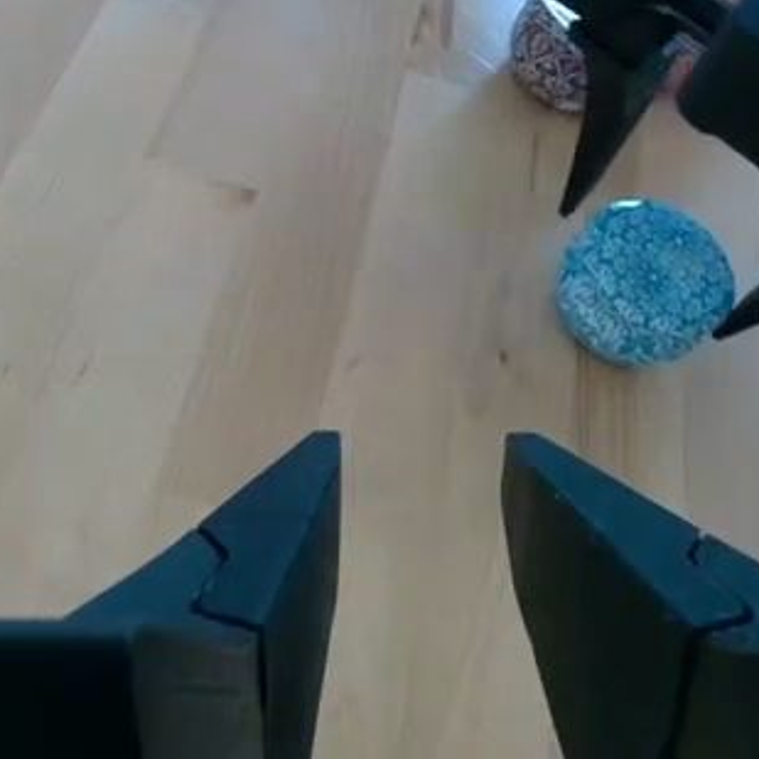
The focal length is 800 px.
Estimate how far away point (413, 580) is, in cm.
26.0
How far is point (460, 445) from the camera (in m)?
0.29
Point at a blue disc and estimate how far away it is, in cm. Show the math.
Position in the image: (647, 291)
Edge pixels: (582, 344), (700, 226)
Size in pixels = sqrt((700 - 582)^2 + (344 - 226)^2) = 167 px
Physical size ≈ 6.5 cm
Depth = focal length * physical size / size in pixels = 800 * 6.5 / 167 = 31.1 cm
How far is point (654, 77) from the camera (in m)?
0.28
